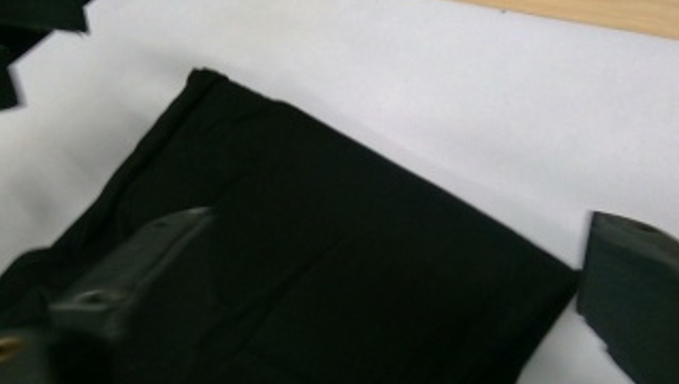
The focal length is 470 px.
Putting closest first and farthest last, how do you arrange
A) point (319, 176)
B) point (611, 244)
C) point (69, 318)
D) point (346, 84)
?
1. point (69, 318)
2. point (611, 244)
3. point (319, 176)
4. point (346, 84)

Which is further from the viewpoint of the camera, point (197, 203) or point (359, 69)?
point (359, 69)

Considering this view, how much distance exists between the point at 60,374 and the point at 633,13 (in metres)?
0.30

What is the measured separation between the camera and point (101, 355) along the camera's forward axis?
62 mm

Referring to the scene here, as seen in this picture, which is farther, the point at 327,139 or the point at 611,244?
the point at 327,139

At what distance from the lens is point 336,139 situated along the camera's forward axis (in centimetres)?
22.3

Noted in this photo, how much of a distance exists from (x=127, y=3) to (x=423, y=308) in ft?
1.39

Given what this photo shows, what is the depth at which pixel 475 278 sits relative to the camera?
15.7 centimetres

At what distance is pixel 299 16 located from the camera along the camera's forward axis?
0.32 m

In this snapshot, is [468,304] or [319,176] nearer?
[468,304]

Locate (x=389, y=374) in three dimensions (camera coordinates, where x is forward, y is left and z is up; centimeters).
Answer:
(15.0, -1.6, -6.0)

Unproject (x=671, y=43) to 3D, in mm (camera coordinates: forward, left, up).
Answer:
(204, -149, 67)

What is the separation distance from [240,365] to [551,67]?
0.630 feet

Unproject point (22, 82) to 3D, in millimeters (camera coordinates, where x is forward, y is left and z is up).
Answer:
(419, 283, 98)

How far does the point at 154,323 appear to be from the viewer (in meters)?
0.07

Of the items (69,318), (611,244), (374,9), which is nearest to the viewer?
(69,318)

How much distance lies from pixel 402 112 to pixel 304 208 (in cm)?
7.4

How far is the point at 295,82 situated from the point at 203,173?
0.09 m

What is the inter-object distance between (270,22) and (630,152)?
247 mm

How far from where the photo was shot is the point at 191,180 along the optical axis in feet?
0.75

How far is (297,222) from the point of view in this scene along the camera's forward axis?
20.2cm

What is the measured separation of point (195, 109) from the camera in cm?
24.7

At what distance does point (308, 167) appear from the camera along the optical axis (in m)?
0.22
